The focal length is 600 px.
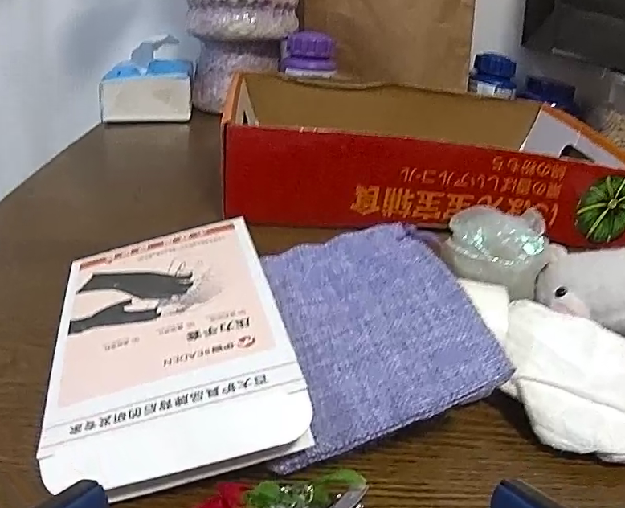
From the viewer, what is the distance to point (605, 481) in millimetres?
215

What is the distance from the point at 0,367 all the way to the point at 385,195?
0.26 m

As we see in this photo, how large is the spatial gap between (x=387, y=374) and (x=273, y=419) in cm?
5.3

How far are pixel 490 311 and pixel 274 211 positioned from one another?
19.7 centimetres

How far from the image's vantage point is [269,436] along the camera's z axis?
18.0 cm

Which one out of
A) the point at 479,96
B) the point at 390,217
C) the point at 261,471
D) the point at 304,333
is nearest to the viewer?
the point at 261,471

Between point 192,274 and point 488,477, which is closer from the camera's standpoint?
point 488,477

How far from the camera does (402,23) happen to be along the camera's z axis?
664 mm

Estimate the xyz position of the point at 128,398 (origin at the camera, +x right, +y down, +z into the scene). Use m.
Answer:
(-0.063, 0.049, 0.196)

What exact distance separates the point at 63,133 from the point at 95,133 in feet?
0.85

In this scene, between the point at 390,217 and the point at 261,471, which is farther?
the point at 390,217

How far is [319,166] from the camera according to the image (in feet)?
1.27

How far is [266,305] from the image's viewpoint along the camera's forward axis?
235 mm

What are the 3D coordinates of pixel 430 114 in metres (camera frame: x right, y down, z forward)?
(0.122, -0.146, 0.602)

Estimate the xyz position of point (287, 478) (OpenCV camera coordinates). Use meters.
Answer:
(-0.009, 0.081, 0.206)

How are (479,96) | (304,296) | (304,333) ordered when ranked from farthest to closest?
(479,96) → (304,296) → (304,333)

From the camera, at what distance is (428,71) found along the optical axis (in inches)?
26.96

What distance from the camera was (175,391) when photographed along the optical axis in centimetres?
19.5

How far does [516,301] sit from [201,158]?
1.117ft

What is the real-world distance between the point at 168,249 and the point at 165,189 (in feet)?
0.59

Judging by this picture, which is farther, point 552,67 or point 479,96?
point 552,67

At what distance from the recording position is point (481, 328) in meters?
0.22

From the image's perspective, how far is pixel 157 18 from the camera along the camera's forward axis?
2.453 feet
